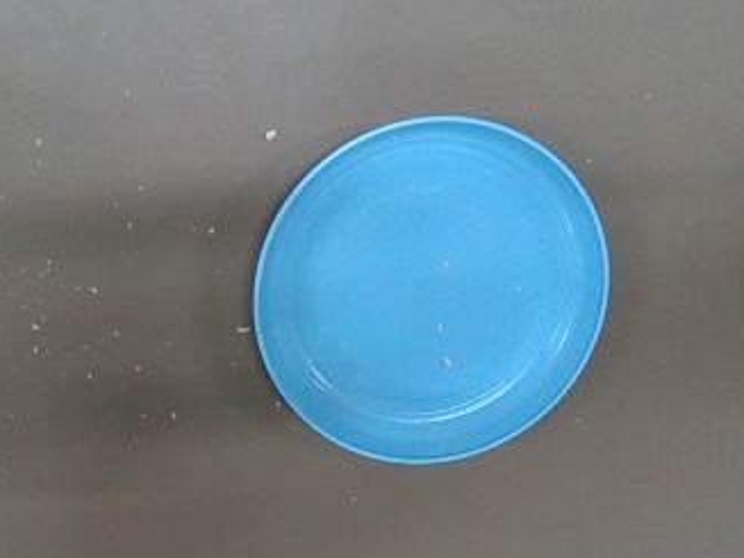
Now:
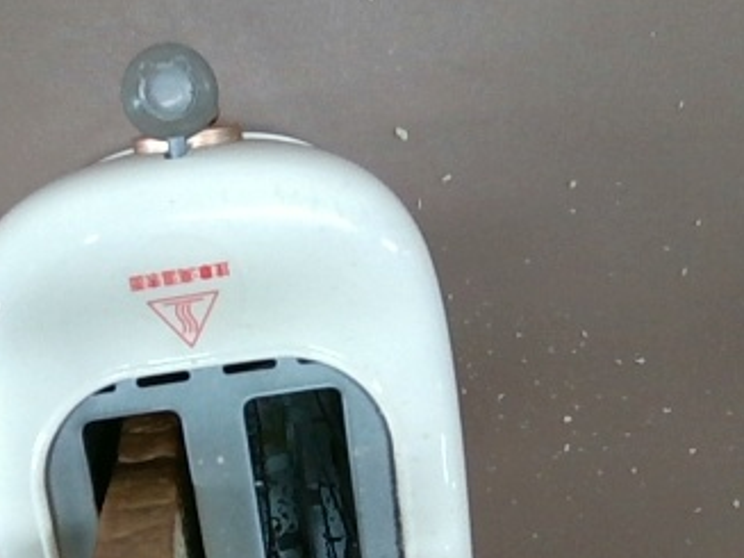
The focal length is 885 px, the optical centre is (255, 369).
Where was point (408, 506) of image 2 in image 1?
out of view
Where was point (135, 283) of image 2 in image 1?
out of view
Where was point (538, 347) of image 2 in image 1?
[12, 267]
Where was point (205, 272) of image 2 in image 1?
out of view
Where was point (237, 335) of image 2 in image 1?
out of view
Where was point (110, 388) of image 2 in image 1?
out of view
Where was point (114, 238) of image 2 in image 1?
out of view
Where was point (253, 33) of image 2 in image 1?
out of view
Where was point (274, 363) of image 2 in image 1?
out of view
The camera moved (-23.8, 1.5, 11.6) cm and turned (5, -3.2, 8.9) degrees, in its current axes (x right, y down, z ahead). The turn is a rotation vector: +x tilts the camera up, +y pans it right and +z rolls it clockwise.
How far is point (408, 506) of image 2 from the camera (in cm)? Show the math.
Match in image 1: out of view, so can't triangulate
Estimated depth ≈ 22.9 cm
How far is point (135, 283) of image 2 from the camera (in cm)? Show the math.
Match in image 1: out of view, so can't triangulate
Estimated depth ≈ 21.1 cm
